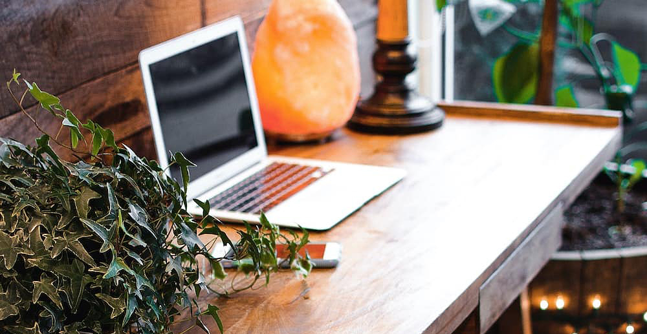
Width across the black candle holder, please. Answer in m. Digits only. 0.14
longest dimension the smartphone
Answer in m. Digits only. 0.15
How far are the smartphone near (311, 248) and the laptop keyboard near (267, 188) from each other? Answer in m. Digits only. 0.19
which one is more distant the black candle holder or the laptop keyboard black candle holder
Length of the silver laptop (longest side)? Answer in m. Digits only. 0.33
